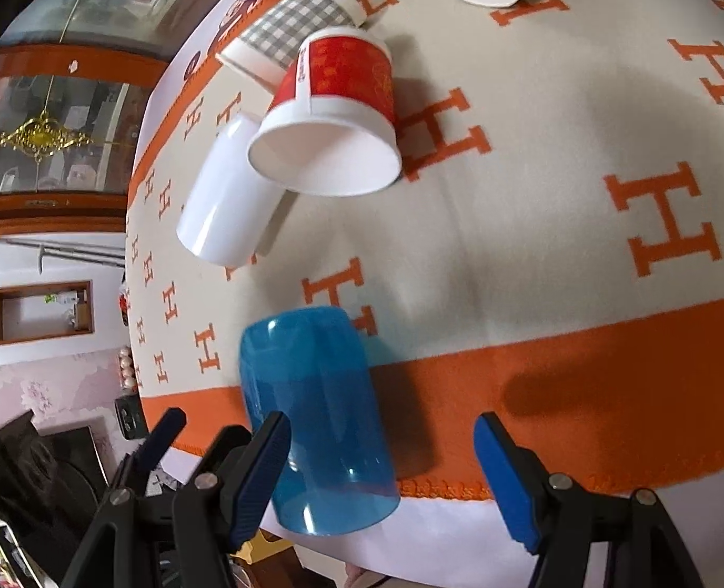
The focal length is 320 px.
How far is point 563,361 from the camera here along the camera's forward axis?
0.109 metres

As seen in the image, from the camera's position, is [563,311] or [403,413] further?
[403,413]

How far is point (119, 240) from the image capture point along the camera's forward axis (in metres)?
1.163

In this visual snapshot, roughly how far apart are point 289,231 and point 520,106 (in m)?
0.154

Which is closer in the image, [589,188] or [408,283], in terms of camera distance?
[589,188]

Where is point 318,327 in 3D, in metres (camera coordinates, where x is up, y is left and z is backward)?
(-0.014, 0.019, -0.138)

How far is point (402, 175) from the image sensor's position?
155 mm

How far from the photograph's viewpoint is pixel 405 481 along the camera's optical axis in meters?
0.152

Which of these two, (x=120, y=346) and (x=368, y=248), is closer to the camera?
(x=368, y=248)

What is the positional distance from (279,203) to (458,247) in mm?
130

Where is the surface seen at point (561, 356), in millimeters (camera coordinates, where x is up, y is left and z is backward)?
(-23, -80, -110)

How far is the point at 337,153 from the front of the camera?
0.488ft

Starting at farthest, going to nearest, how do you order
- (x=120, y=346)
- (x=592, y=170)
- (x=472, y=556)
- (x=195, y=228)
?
(x=120, y=346) > (x=195, y=228) > (x=472, y=556) > (x=592, y=170)

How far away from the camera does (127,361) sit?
1.103m

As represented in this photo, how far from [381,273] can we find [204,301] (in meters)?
0.197

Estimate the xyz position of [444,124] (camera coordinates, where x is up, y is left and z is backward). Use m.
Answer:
(0.085, -0.039, -0.140)

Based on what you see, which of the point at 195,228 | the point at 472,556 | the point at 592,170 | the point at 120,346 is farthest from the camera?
the point at 120,346

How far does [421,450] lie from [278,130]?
6.44 inches

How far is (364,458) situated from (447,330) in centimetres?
6.8

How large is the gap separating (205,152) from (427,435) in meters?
0.334

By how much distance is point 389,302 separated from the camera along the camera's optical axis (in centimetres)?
15.9

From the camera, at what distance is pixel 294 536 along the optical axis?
21.5cm

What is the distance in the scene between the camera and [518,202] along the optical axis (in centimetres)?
12.1
